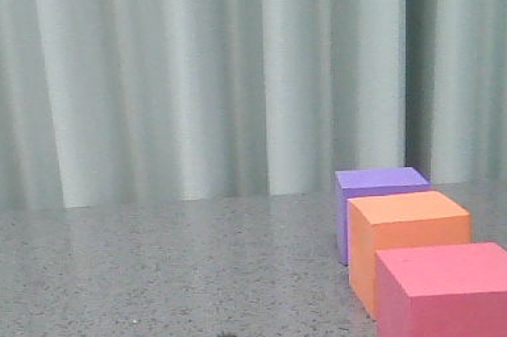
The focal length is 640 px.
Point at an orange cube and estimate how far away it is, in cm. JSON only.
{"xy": [422, 219], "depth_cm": 37.4}
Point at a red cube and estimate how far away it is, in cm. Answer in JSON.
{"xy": [466, 311], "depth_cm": 27.6}
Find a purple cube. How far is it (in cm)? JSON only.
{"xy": [354, 183], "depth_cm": 47.9}
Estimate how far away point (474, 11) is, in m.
0.66
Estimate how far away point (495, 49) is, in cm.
68.9
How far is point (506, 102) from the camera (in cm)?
70.8
